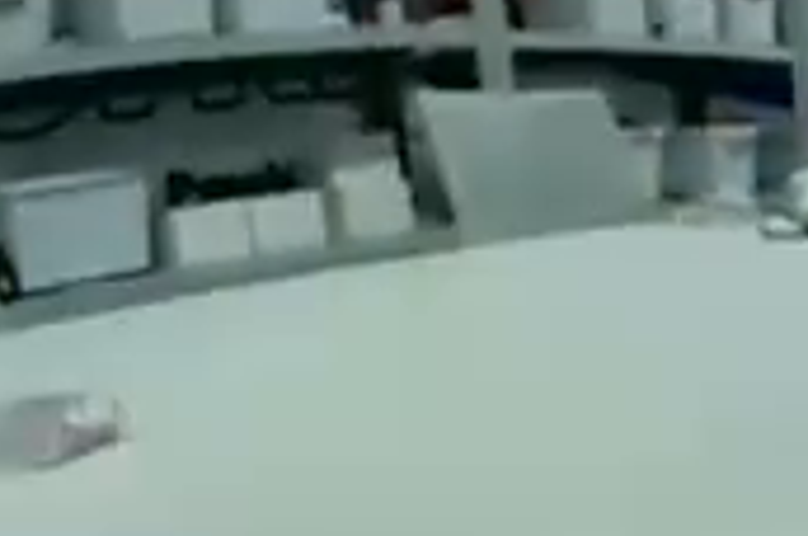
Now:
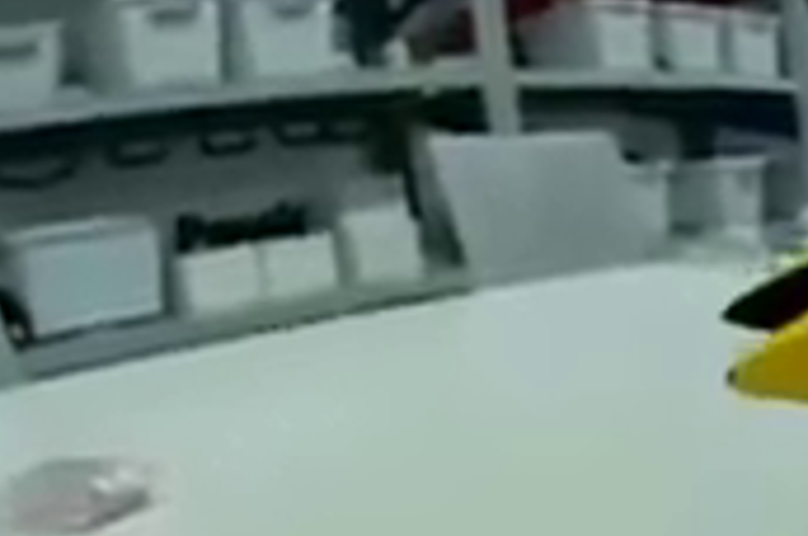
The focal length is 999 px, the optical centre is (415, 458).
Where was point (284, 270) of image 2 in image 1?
[272, 226]
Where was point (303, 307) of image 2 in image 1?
[290, 261]
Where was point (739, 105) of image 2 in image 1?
[735, 73]
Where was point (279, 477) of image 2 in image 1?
[262, 425]
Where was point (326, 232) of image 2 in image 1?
[316, 189]
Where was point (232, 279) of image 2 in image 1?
[221, 234]
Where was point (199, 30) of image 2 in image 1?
out of view
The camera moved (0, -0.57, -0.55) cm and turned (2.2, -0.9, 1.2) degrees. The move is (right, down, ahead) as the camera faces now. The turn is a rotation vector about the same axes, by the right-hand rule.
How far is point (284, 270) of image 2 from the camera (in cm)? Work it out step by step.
In image 1: (272, 226)
Lens distortion: small
With the camera's turn undone = (272, 226) rotated by (-2.2, 0.9, -1.2) degrees = (285, 269)
Parallax in x = 285 - 284 = 1 px, too small to triangulate
Depth by eye ~ 285.5 cm
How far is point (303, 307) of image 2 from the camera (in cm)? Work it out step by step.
In image 1: (290, 261)
Lens distortion: small
With the camera's turn undone = (290, 261) rotated by (-2.2, 0.9, -1.2) degrees = (303, 303)
Parallax in y = 303 - 307 = -4 px, too small to triangulate
Depth by eye ~ 274.1 cm
